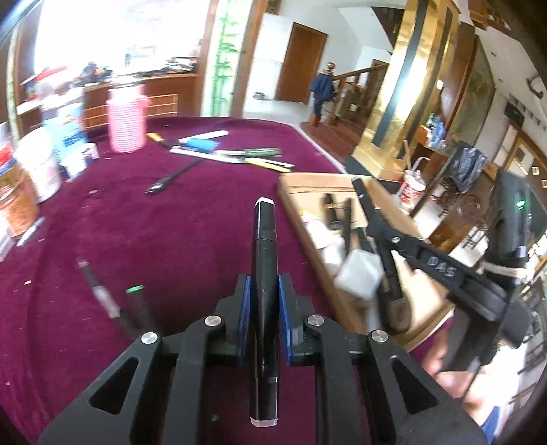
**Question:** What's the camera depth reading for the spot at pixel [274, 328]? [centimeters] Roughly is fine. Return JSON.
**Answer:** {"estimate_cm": 10}

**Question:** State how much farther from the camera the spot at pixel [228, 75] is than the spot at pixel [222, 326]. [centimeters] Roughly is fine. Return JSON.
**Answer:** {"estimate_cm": 97}

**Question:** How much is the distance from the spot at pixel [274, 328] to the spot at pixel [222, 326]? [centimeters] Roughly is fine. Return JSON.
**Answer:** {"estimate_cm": 3}

